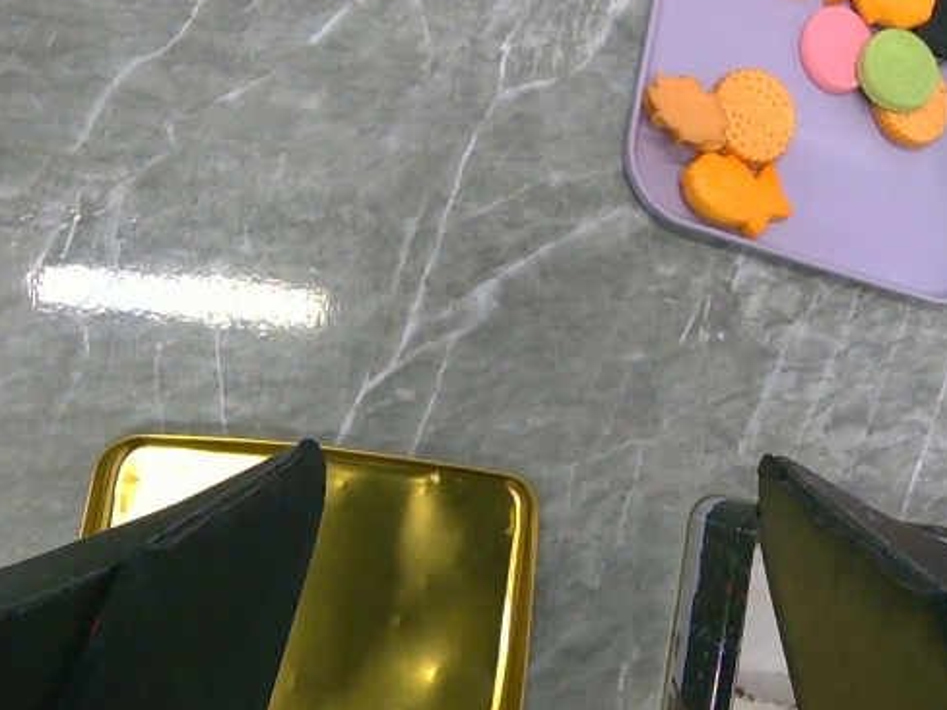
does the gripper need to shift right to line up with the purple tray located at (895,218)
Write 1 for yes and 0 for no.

1

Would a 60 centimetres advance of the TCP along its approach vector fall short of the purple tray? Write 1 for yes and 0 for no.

0

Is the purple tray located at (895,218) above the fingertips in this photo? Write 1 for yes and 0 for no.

1

